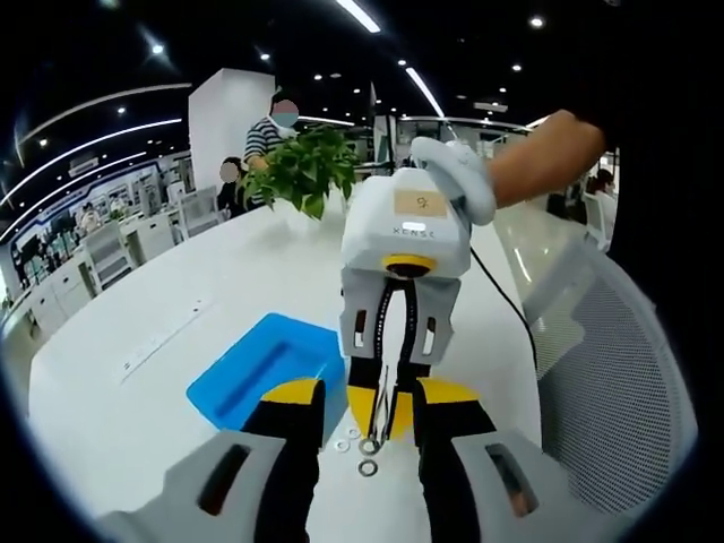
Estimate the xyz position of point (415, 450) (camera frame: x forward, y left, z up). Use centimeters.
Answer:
(18.2, -4.8, -17.4)

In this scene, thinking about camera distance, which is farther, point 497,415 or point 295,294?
point 295,294

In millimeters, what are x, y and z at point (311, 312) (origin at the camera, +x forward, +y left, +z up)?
(391, 93, -68)

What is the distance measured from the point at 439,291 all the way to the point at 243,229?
3.034ft

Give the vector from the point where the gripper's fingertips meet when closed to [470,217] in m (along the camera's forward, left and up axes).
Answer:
(0.005, -0.053, 0.089)

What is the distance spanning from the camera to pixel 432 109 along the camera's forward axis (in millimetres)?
4749

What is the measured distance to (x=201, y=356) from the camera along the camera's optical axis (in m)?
0.288

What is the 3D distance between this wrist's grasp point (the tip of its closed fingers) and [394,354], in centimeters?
19.7

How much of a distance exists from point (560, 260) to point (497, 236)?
0.390m

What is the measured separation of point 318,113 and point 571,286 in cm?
583.2

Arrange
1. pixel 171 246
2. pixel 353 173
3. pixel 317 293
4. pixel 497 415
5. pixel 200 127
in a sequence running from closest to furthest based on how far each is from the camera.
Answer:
pixel 497 415, pixel 317 293, pixel 353 173, pixel 171 246, pixel 200 127

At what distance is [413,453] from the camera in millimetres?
180

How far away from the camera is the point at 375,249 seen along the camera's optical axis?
0.111 meters

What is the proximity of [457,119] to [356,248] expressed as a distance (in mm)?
6588

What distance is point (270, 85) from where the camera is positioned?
8.785ft

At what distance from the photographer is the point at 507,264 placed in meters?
0.513

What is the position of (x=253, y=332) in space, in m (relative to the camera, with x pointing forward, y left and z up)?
(0.274, 0.144, -0.076)

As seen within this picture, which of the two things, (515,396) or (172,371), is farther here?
(172,371)

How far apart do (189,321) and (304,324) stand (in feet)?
0.903

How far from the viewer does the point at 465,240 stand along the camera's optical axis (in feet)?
0.351

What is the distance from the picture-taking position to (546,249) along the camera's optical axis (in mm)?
2591

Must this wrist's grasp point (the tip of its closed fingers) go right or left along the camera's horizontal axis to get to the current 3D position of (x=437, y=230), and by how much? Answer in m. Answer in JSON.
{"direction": "right", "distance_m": 0.028}

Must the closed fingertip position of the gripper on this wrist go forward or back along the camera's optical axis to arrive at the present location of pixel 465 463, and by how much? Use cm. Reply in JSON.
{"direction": "back", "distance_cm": 6.9}

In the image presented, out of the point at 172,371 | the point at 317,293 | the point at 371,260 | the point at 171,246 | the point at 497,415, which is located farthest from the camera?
the point at 171,246

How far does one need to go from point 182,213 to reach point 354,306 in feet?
8.713

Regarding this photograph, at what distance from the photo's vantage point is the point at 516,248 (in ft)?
8.684

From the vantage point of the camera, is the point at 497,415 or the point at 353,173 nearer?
the point at 497,415
